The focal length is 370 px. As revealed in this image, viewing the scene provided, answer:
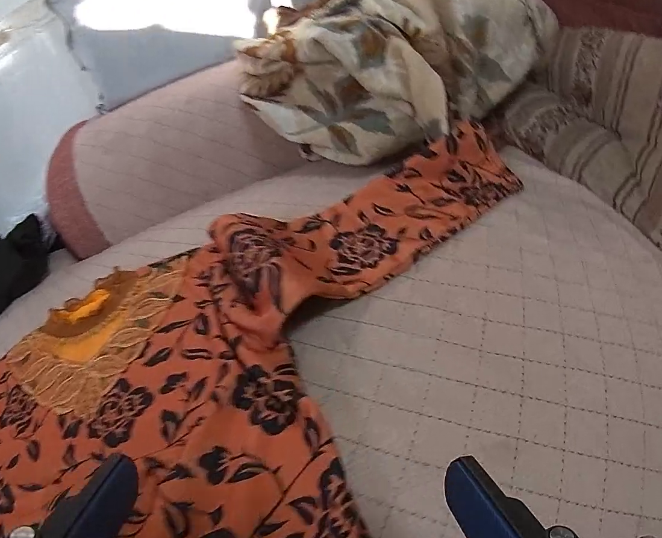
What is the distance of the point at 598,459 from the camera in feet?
0.604

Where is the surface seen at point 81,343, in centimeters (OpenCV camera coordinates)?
(-27.7, 7.2, 34.4)

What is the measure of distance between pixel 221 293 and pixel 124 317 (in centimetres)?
12.4

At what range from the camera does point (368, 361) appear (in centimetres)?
28.3

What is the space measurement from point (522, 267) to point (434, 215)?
0.401 feet

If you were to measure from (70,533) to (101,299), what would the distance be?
41.0 centimetres

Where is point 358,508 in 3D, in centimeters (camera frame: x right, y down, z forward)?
(2.0, 14.1, 19.1)

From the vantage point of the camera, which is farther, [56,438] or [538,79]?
[538,79]

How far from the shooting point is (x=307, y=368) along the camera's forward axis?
286 millimetres

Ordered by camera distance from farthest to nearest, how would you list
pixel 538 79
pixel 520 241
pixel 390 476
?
pixel 538 79
pixel 520 241
pixel 390 476

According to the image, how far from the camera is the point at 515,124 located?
529mm

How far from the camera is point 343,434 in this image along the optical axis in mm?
236

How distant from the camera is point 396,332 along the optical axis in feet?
0.990

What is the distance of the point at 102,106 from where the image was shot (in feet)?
2.036

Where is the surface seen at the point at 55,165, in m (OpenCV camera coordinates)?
(-0.497, -0.224, 0.544)

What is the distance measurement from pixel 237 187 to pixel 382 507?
0.536m

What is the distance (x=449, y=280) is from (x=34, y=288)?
2.096ft

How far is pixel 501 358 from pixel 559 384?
0.052 m

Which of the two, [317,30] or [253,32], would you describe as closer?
[317,30]

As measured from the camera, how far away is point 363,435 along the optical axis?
23.4 centimetres

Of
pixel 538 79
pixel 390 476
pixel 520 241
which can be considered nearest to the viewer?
pixel 390 476

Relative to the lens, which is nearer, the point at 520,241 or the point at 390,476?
the point at 390,476

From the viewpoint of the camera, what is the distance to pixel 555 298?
0.302 meters
